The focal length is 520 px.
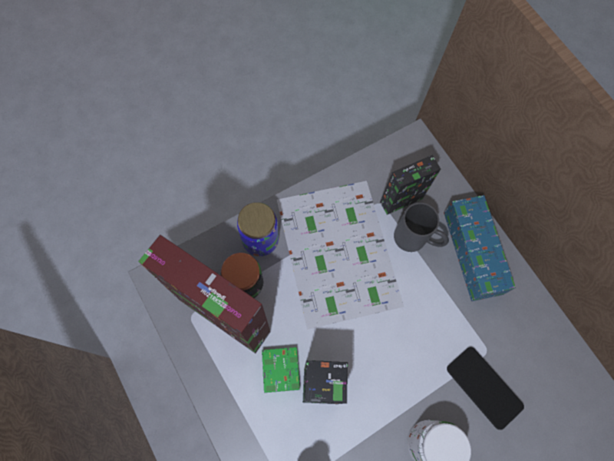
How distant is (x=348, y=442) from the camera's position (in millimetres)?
1005

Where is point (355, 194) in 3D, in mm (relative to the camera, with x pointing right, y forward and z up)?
(110, 1173, 81)

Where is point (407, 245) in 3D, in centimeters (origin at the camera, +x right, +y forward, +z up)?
(21.2, 109.8, -3.2)

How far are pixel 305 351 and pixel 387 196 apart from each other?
0.37 m

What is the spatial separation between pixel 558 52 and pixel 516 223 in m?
0.41

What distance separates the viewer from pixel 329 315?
108.4cm

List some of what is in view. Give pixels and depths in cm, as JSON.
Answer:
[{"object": "jar", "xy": [258, 229], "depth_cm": 100.7}, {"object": "phone", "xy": [485, 388], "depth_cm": 103.6}, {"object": "box", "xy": [325, 382], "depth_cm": 84.7}]

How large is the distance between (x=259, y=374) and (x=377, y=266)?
333 mm

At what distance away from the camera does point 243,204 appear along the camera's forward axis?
1.84 metres

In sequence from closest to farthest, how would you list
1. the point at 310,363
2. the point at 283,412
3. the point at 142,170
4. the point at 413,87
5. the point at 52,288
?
the point at 310,363 → the point at 283,412 → the point at 52,288 → the point at 142,170 → the point at 413,87

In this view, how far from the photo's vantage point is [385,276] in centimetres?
111.4

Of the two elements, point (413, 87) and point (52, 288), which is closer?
point (52, 288)

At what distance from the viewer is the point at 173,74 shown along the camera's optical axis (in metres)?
2.01

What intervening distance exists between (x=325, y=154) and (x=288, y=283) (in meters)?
0.91

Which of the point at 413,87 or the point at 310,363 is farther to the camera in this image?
the point at 413,87

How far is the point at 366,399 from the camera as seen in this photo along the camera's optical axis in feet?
3.38

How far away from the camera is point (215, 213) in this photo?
182.9 cm

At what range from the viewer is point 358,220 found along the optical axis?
115.3cm
